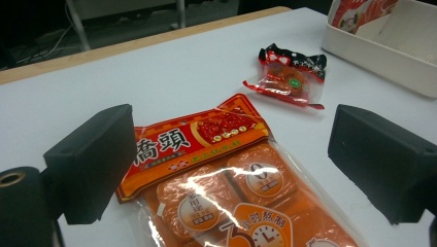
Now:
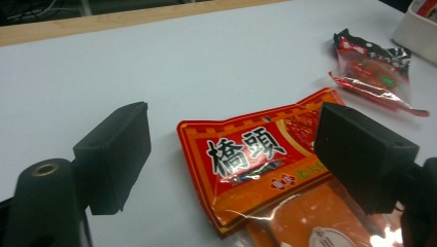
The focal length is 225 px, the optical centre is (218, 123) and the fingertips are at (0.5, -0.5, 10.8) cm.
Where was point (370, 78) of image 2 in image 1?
[280, 83]
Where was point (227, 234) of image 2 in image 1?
[126, 201]
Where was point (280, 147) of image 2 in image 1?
[187, 142]
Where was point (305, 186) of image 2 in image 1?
[193, 167]
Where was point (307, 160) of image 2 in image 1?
[205, 149]
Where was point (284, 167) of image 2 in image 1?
[185, 155]
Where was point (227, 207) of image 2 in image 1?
[131, 184]
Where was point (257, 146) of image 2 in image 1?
[168, 142]
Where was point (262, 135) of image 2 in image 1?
[175, 134]
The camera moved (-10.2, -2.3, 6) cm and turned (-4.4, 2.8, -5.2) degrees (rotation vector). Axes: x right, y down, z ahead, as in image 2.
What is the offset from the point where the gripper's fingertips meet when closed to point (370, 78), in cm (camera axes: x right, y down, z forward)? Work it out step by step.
In image 1: (280, 83)
Lens distortion: small
Corrected for the turn = (280, 83) rotated by (4.4, -2.8, 5.2) degrees = (273, 71)
Parallax in x = 273 - 370 = -97 px
Pixels from centre = 273 - 218 = 55 px
Depth = (focal length · move right - pixels from centre · move ahead) / parallax = (225 · (-10.2) - 55 · 6) / (-97) = (-2295 - 330) / (-97) = -2625 / (-97) = 27.1 cm
Right of the camera ≈ 18.6 cm
Down from the camera ≈ -5.5 cm
Offset = (right, down, depth) - fingertips = (18.6, -5.5, 27.1) - (0.5, -0.5, 10.8) = (18.1, -5.0, 16.3) cm
Between the fingers? no
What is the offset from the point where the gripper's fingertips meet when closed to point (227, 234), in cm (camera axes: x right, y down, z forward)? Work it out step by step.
In image 1: (126, 201)
Lens distortion: small
Corrected for the turn = (126, 201) rotated by (4.4, -2.8, 5.2) degrees = (109, 175)
Parallax in x = 109 - 227 = -118 px
Pixels from centre = 109 - 218 = -109 px
Depth = (focal length · move right - pixels from centre · move ahead) / parallax = (225 · (-10.2) - (-109) · 6) / (-118) = (-2295 - (-654)) / (-118) = -1641 / (-118) = 13.9 cm
Right of the camera = (x - centre x) · depth / focal length = (227 - 218) · 13.9 / 225 = 0.6 cm
Down from the camera = (y - centre y) · depth / focal length = (234 - 123) · 13.9 / 225 = 6.9 cm
Offset = (right, down, depth) - fingertips = (0.6, 6.9, 13.9) - (0.5, -0.5, 10.8) = (0.1, 7.4, 3.1) cm
Between the fingers? no
